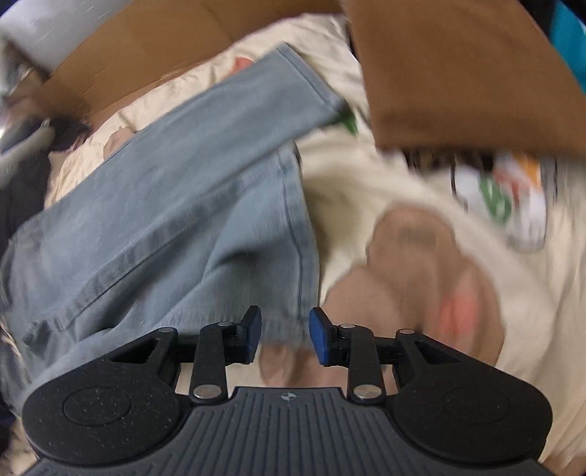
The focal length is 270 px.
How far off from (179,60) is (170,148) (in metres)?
0.304

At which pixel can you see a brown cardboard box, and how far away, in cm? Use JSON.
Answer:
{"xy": [183, 45], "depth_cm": 42.9}

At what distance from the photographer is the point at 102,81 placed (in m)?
0.496

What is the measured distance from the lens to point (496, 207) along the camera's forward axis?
17.7cm

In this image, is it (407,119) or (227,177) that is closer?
(407,119)

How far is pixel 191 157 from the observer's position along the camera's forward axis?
326 millimetres

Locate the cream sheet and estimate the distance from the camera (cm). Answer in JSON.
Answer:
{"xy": [385, 190], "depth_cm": 22.2}

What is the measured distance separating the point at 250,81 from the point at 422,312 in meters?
0.356

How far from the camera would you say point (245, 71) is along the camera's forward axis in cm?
34.8

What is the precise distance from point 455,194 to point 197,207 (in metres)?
0.254

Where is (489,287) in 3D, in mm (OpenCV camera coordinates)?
(156, 30, 171)

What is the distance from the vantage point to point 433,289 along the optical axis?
190 millimetres

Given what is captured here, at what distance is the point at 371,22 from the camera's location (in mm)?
176

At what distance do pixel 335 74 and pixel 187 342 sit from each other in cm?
33.2

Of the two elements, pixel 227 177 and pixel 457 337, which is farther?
pixel 227 177

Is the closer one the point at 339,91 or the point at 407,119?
the point at 407,119

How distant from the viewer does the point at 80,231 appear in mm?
388

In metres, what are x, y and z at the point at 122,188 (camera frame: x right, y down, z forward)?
(-0.261, -0.093, 0.367)

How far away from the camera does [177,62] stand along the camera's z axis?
472 mm
